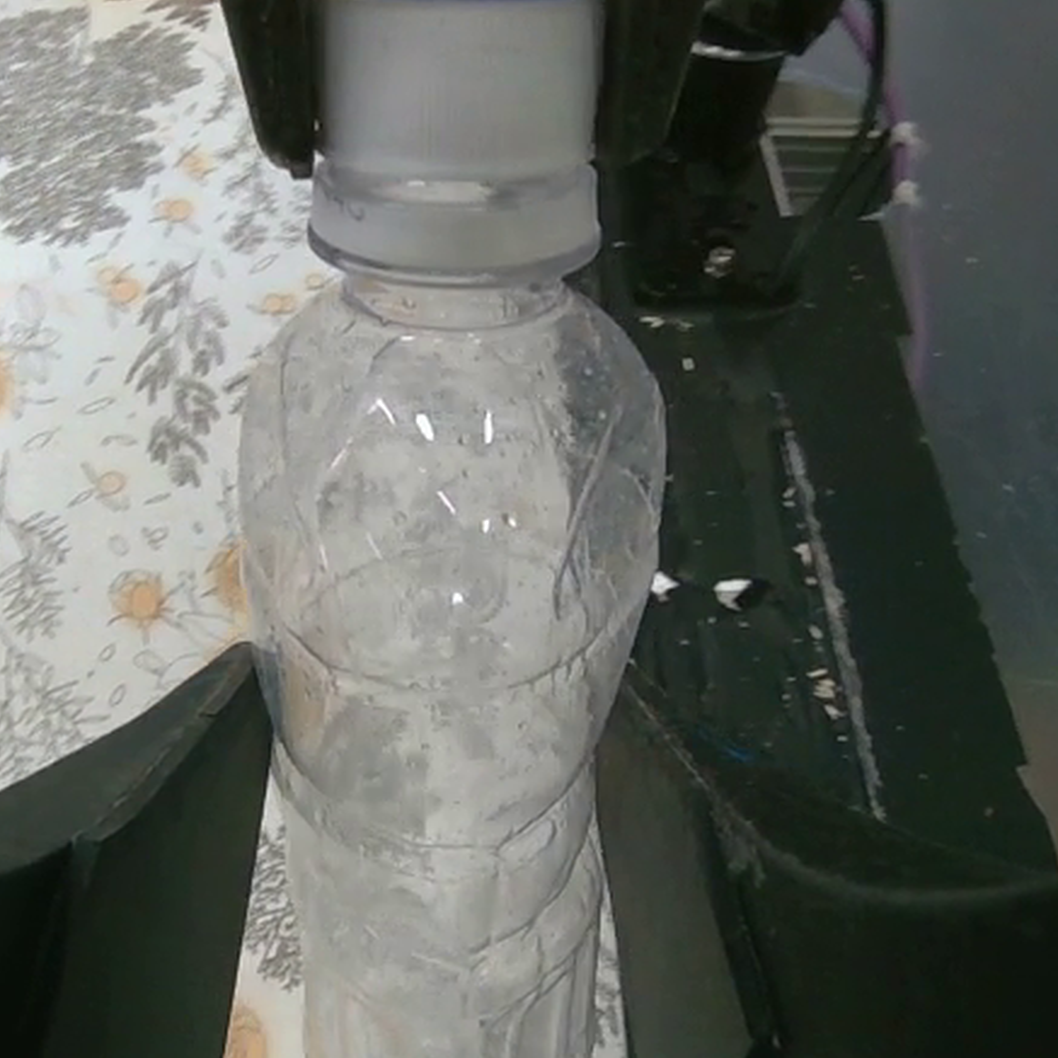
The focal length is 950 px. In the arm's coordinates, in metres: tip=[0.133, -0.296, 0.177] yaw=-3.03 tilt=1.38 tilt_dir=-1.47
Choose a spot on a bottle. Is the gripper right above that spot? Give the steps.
Bottle: pixel (451, 439)
Spot straight below the gripper: (432, 673)
Offset right in the picture ≈ 0.000 m
Offset up in the picture ≈ 0.004 m
Picture right, in the arm's axes = (cos(yaw), sin(yaw)) = (cos(-3.03), sin(-3.03)) = (-0.994, -0.111)
Picture up, in the arm's axes = (-sin(yaw), cos(yaw)) = (0.111, -0.994)
Move = offset right × picture right + offset up × picture up = 0.000 × (-0.994, -0.111) + 0.004 × (0.111, -0.994) = (0.000, -0.004) m
Target = tip + move = (0.133, -0.296) + (0.000, -0.004) = (0.133, -0.300) m
Distance to move = √(0.000² + (-0.004)²) = 0.004 m
Lined up (within 0.02 m)? 0.004 < 0.02, so yes
